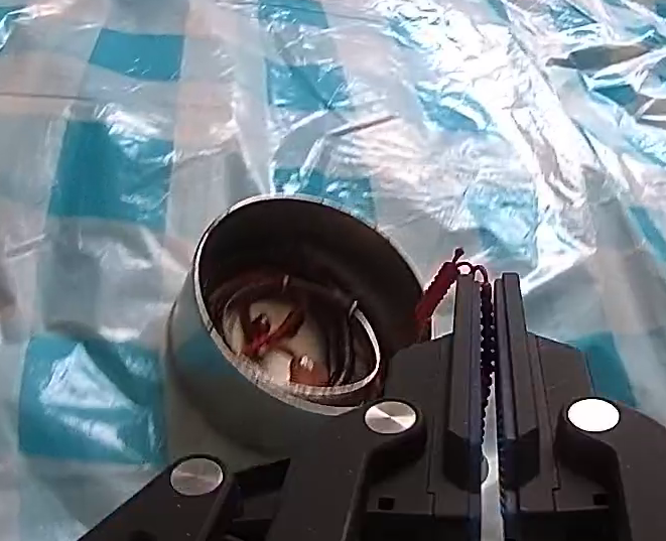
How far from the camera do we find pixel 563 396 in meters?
0.09

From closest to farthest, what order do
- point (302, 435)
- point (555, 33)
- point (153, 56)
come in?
point (302, 435), point (153, 56), point (555, 33)

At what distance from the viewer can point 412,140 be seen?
0.38 metres

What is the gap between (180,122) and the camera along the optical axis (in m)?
0.32

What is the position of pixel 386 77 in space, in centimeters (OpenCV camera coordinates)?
(3.6, -13.5, 42.1)

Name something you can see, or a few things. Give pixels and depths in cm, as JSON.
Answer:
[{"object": "round metal tin", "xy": [289, 339], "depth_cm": 25.8}, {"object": "blue-and-white checked plastic sheet", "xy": [78, 44], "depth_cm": 32.9}]

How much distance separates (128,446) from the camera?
21.2 centimetres

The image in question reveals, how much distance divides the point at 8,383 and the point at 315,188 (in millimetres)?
186

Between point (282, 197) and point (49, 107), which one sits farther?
point (49, 107)

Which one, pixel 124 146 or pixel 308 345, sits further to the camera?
pixel 124 146

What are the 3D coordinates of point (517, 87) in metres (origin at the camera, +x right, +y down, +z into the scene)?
(0.141, -0.141, 0.450)

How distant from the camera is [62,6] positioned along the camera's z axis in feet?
1.16

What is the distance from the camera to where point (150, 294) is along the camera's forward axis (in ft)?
0.84

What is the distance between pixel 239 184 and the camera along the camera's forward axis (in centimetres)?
30.6

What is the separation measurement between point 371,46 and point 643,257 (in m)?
0.25

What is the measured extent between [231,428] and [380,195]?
6.32 inches

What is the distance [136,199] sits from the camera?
27.6 centimetres

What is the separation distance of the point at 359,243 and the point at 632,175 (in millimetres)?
278
